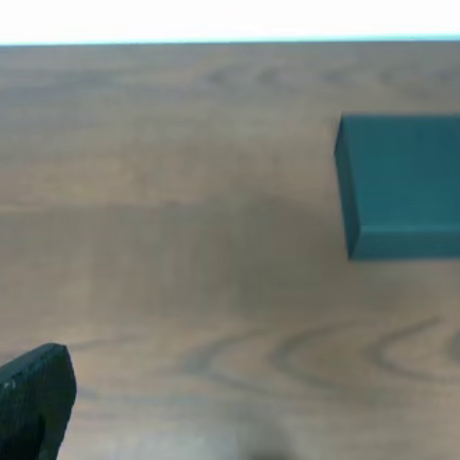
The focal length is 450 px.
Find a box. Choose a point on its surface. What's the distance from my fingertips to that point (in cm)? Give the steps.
Where the fingertips would meet: pixel (273, 370), depth ≈ 9.5 cm
Box: pixel (428, 195), depth ≈ 55.1 cm
Forward = object depth - fingertip depth = 55.1 - 9.5 = 45.6 cm
Right of the fingertips ≈ 18.4 cm
Down from the fingertips ≈ -5.1 cm
Total distance = sqrt(forward^2 + right^2 + down^2) = sqrt(45.6^2 + 18.4^2 + (-5.1)^2) = 49.4 cm
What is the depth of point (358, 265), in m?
0.58
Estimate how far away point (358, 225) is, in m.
0.53
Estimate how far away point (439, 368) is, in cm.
51.8
